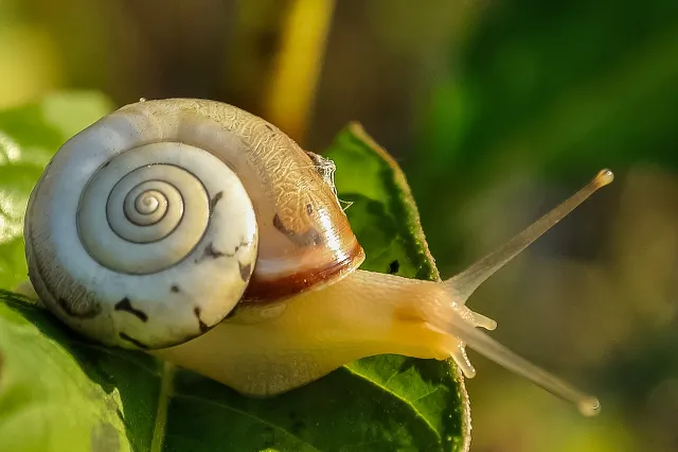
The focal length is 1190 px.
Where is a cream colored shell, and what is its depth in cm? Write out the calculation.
Location: (180, 223)
Edge pixels: (28, 242), (336, 201)
Apparent size = sqrt((336 - 28)^2 + (242 - 201)^2) = 311 px
Physical size: about 1.3 cm
Depth = focal length * physical size / apparent size = 1190 * 1.3 / 311 = 5.0 cm
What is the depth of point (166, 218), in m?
0.05
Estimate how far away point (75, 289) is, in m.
0.05
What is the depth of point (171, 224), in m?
0.05
